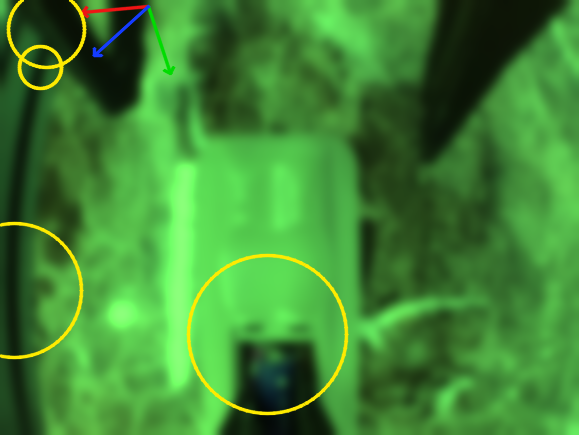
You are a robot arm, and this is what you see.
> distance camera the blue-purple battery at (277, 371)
It's about 8.5cm away.
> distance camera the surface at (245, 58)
Approximately 12.1cm.
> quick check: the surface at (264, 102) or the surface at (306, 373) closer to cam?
The closer one is the surface at (306, 373).
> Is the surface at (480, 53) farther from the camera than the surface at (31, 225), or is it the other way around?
The surface at (31, 225) sits farther back.
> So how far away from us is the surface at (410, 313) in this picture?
That's 11.3cm.
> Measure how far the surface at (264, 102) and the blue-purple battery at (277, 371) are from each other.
About 8.8cm.
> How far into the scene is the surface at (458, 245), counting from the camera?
I'd estimate 11.4cm.
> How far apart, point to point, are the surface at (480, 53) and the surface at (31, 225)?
Somewhere around 15.9cm.
